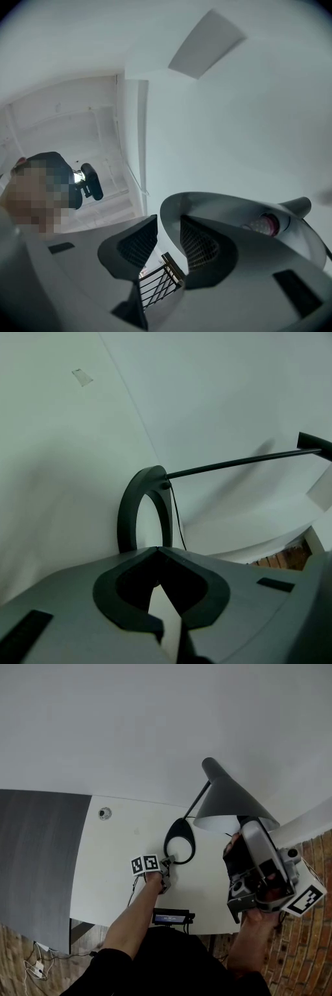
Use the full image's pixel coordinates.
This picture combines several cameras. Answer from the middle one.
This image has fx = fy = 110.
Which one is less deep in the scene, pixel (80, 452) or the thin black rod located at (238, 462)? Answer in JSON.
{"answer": "pixel (80, 452)"}
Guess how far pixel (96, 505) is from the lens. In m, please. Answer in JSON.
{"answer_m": 0.073}
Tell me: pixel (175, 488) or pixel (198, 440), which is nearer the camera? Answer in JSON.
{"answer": "pixel (198, 440)"}
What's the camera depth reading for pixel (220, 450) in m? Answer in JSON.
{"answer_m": 0.267}
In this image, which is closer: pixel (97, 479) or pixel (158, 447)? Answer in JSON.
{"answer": "pixel (97, 479)"}
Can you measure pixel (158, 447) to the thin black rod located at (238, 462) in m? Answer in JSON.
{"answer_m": 0.186}
